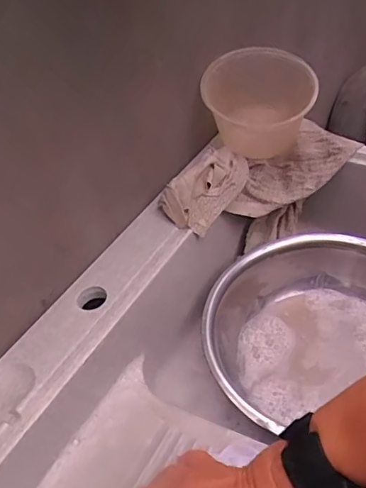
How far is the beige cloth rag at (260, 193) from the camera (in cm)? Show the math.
Edge pixels: (159, 204), (360, 144)
Physical size ≈ 32.9 cm
Apparent size = √((360 − 159)² + (204 − 144)²) = 210 px
Focal length ≈ 480 px
Distance = focal length × physical size / apparent size = 480 × 32.9 / 210 = 75.2 cm
